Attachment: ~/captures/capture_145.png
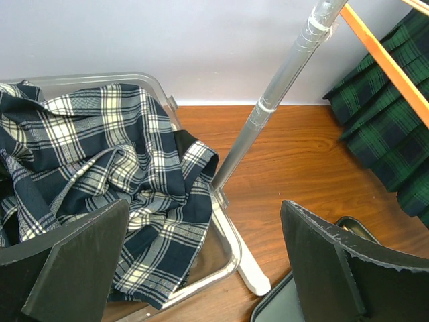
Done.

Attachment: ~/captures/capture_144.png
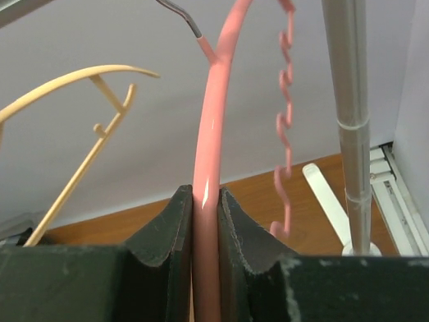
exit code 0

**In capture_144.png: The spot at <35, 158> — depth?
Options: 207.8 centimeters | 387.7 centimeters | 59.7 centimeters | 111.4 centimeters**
59.7 centimeters

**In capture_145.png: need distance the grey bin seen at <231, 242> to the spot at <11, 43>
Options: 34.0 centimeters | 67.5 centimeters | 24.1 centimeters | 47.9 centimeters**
47.9 centimeters

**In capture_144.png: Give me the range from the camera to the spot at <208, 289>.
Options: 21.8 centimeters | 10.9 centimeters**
10.9 centimeters

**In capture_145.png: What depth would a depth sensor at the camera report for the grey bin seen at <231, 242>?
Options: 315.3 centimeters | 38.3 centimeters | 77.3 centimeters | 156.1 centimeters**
38.3 centimeters

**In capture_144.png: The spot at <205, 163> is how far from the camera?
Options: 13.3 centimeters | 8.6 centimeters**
13.3 centimeters

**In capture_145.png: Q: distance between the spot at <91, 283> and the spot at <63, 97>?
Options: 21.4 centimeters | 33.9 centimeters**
33.9 centimeters

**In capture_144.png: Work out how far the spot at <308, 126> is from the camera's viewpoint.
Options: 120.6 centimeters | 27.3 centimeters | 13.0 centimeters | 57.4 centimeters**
57.4 centimeters

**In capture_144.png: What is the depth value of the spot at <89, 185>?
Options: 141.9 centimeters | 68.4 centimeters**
68.4 centimeters

